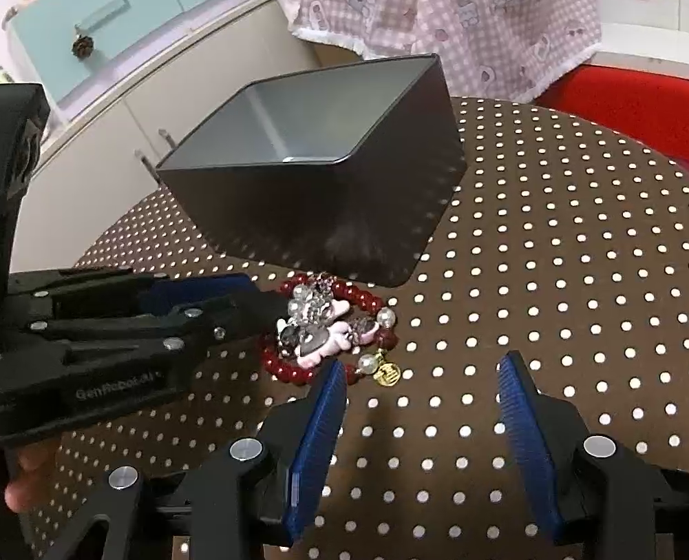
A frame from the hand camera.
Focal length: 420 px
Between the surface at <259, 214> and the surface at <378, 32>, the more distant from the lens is the surface at <378, 32>.
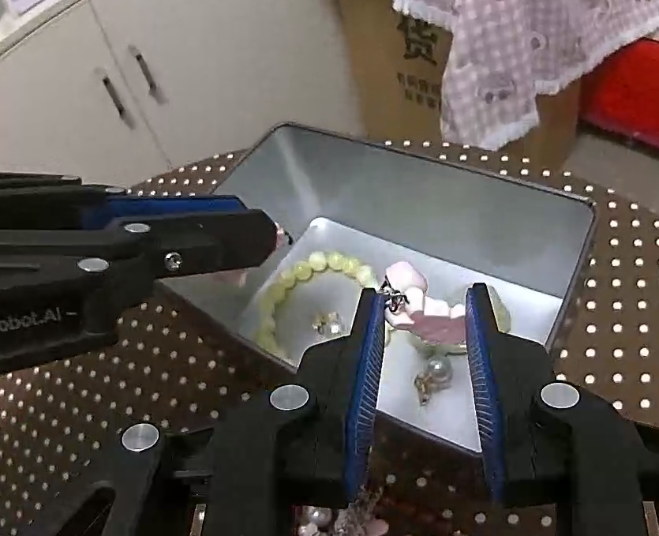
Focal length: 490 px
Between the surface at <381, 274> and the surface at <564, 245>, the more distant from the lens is the surface at <381, 274>.
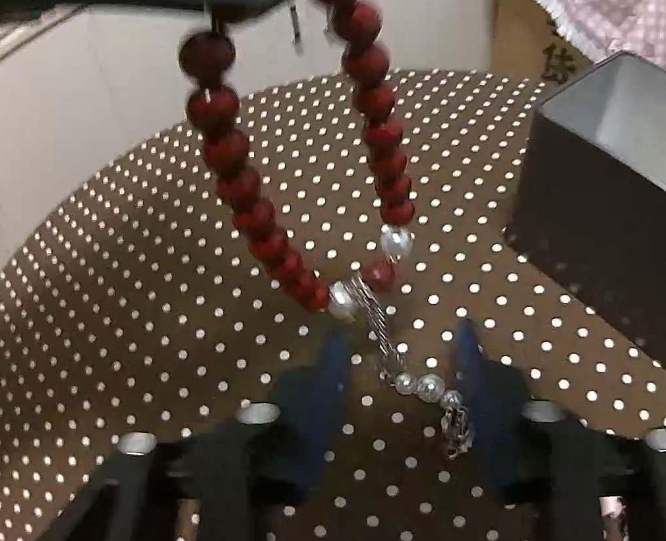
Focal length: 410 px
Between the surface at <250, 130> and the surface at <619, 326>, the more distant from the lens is the surface at <250, 130>.
